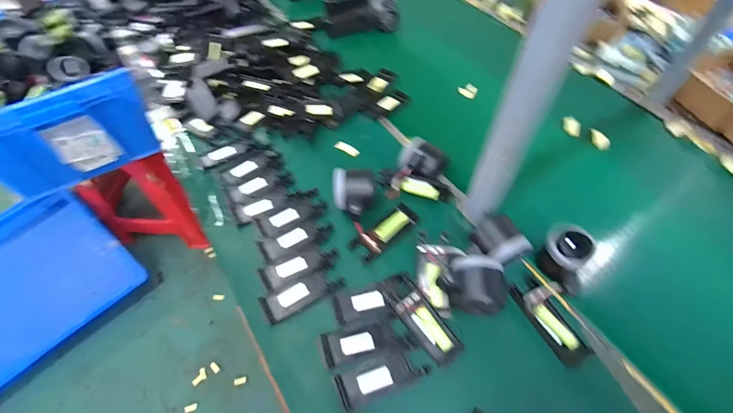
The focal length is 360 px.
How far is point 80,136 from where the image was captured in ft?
2.689

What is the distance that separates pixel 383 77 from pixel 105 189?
3.739 ft

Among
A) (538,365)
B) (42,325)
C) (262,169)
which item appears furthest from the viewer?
(42,325)

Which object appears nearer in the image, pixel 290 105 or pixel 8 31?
pixel 290 105

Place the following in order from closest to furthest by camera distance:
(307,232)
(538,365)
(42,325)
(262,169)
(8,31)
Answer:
(538,365) < (307,232) < (262,169) < (8,31) < (42,325)

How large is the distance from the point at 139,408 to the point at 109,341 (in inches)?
9.36

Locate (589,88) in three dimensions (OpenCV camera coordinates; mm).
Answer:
(438, -232, 701)

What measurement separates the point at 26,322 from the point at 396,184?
50.04 inches

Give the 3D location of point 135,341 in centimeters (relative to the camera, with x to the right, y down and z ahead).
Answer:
(-73.2, 42.9, 113.2)

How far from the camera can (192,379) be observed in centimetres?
106.8

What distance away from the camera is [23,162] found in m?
0.827

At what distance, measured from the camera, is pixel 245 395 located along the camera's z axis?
1.051 meters

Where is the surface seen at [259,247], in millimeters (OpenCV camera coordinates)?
(-145, 55, 482)

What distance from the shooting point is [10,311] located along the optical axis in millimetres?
1083

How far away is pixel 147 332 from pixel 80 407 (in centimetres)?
24.8

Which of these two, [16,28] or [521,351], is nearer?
[521,351]

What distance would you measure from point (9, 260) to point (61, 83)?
2.302 ft

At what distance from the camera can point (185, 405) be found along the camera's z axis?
3.386 ft

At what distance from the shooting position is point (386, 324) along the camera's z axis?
0.427 m

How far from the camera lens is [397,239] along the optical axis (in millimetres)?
493

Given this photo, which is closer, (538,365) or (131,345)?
(538,365)

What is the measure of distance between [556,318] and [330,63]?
0.591 metres

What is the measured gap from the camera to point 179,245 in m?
1.285
